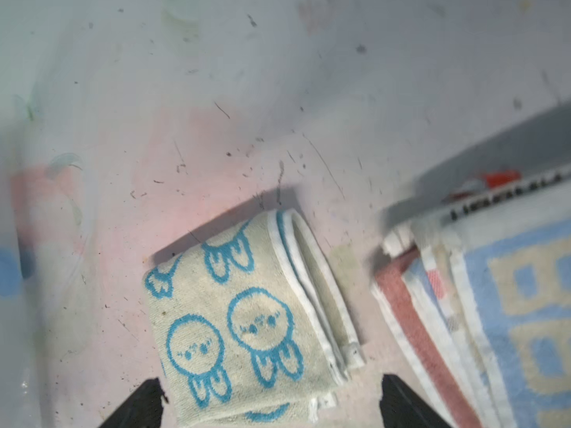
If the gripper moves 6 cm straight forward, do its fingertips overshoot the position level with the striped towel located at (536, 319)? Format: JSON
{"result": true}
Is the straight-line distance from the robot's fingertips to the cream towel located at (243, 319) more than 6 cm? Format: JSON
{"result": true}
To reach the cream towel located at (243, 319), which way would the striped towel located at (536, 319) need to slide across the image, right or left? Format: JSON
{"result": "left"}
